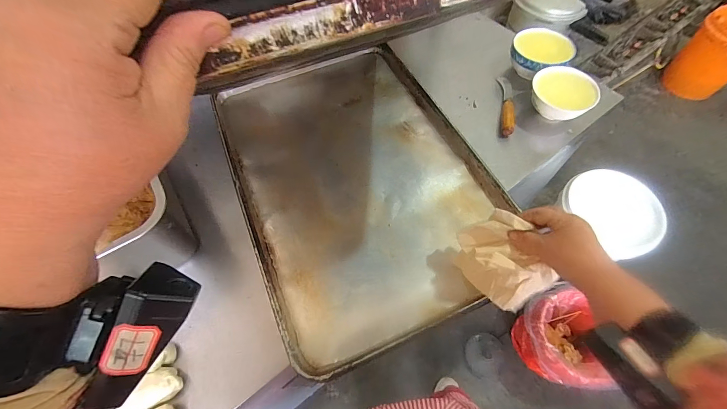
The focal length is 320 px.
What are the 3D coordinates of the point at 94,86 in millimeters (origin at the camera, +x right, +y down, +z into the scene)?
(-89, -39, 107)

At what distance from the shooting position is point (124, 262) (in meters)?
0.493

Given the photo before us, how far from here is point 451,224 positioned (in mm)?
525

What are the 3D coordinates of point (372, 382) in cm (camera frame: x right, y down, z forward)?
(3.4, 64.4, 116.4)

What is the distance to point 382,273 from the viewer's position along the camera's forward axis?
49.3 centimetres

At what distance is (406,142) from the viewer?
0.617 m

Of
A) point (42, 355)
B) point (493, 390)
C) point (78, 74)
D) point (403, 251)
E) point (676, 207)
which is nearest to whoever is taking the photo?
point (78, 74)

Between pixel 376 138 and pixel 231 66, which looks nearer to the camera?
pixel 231 66

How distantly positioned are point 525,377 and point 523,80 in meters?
1.003

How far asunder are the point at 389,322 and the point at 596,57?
1.672m

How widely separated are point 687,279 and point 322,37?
204.8 cm

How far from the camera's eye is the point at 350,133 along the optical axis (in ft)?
2.077

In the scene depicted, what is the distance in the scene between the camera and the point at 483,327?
47.89 inches

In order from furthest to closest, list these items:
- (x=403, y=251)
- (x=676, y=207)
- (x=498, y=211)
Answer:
(x=676, y=207)
(x=403, y=251)
(x=498, y=211)

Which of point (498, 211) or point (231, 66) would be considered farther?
point (498, 211)

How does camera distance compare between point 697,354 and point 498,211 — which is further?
point 498,211

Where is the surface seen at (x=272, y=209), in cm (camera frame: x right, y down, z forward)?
(-15.7, 0.8, 55.7)

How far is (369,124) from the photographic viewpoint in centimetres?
64.1

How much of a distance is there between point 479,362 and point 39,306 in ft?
4.244

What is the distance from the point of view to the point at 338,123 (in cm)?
64.9

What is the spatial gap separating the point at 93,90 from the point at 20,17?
24 mm

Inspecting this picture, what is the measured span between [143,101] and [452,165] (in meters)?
0.524

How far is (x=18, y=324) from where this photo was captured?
0.126m
